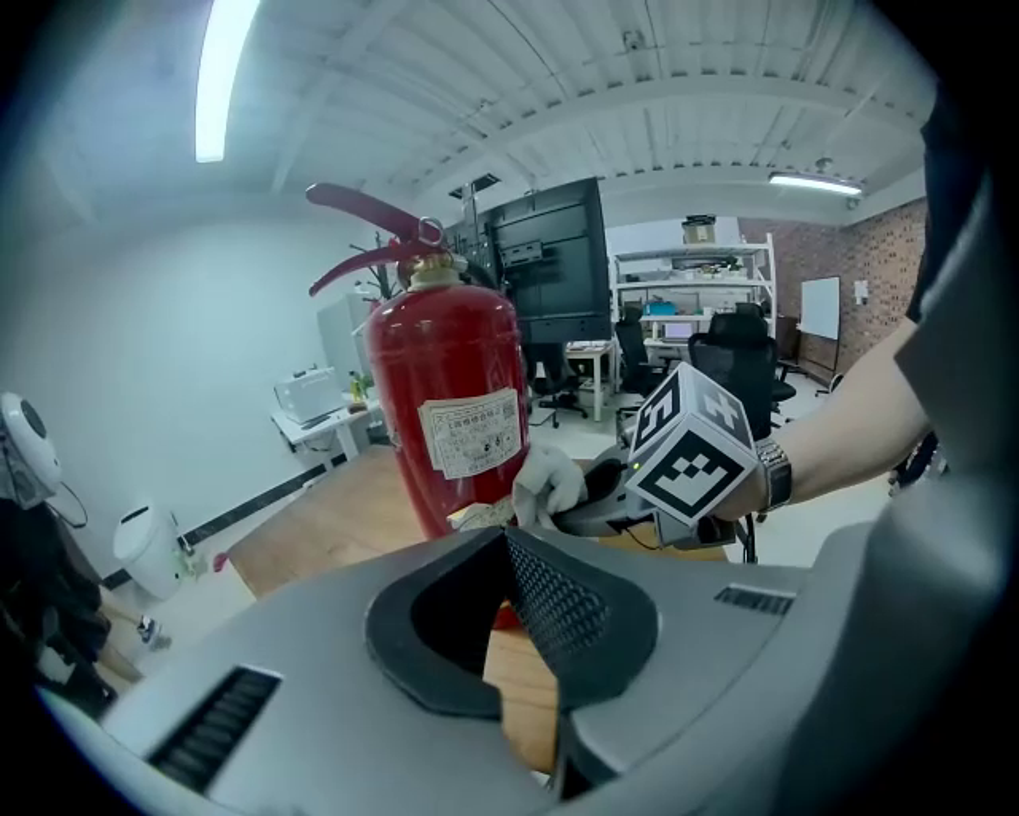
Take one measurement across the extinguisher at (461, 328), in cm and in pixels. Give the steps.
Physical size ≈ 11.6 cm
Endpoints: (371, 372), (512, 305)
Apparent size = √((512 - 371)² + (372 - 305)²) = 156 px
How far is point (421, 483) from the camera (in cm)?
17.8
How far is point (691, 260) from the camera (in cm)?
244.3
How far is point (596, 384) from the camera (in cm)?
237.2
